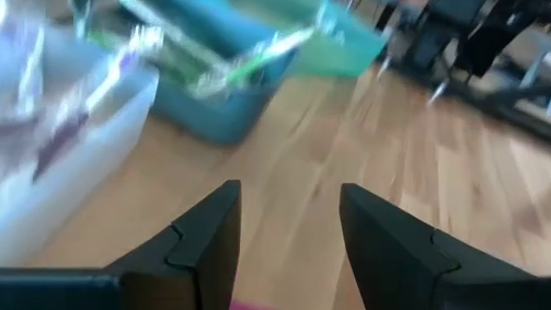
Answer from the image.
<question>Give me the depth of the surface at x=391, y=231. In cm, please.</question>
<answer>about 7.6 cm</answer>
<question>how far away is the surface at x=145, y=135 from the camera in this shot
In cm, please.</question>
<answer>about 31.6 cm</answer>
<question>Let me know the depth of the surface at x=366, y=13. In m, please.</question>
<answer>about 2.817 m</answer>
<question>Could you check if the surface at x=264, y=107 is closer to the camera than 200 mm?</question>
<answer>no</answer>
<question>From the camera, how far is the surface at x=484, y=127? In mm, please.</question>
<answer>about 611 mm</answer>
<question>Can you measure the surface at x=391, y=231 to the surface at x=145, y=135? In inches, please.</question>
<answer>about 11.1 in</answer>
